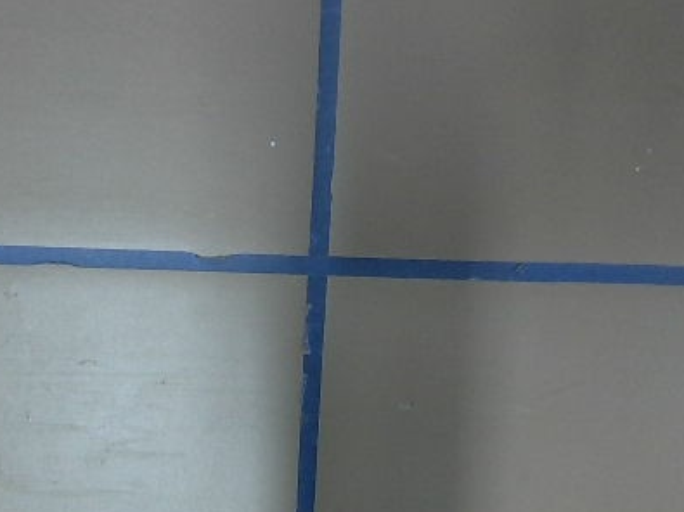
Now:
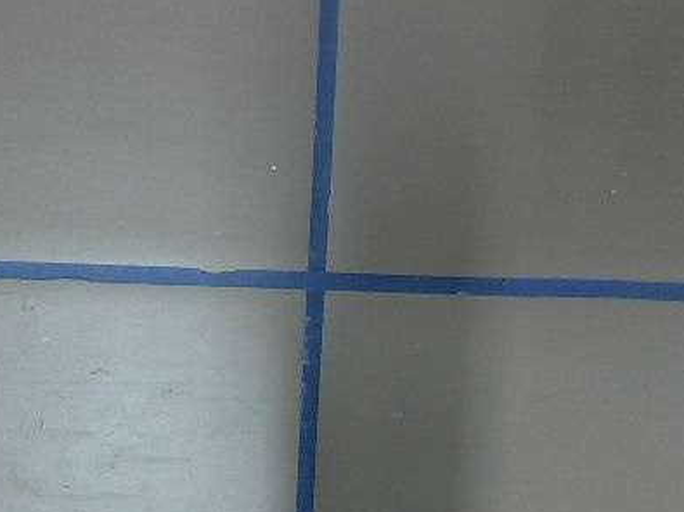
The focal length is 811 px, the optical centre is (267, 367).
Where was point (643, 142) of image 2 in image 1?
[670, 116]
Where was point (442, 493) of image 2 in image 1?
[450, 489]
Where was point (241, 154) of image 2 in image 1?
[237, 129]
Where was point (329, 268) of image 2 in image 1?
[332, 252]
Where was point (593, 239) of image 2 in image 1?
[614, 221]
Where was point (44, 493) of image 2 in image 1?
[31, 490]
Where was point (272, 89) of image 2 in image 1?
[271, 58]
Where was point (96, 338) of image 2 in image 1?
[83, 326]
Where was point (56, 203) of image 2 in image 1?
[39, 182]
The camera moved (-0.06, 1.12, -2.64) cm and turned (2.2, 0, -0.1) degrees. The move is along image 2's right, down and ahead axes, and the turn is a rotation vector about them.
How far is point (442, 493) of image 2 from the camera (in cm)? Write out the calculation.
Same point in image 1: (450, 489)
Lens distortion: small
Corrected for the turn = (450, 489) rotated by (-2.2, 0, 0.1) degrees = (451, 521)
Shift in y = 521 - 493 = 28 px
Pixels from centre = 521 - 367 = 154 px
Depth = (focal length × move down - pixels from centre × move ahead) / shift = (811 × 1.12 - 154 × (-2.64)) / 28 = (908.32 - (-406.56)) / 28 = 1314.88 / 28 = 47.0 cm
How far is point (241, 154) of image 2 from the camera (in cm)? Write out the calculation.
Same point in image 1: (237, 129)
Lens distortion: small
Corrected for the turn = (237, 129) rotated by (-2.2, 0, 0.1) degrees = (238, 162)
Shift in y = 162 - 154 = 8 px, too small to triangulate
Depth by eye ≈ 42.9 cm
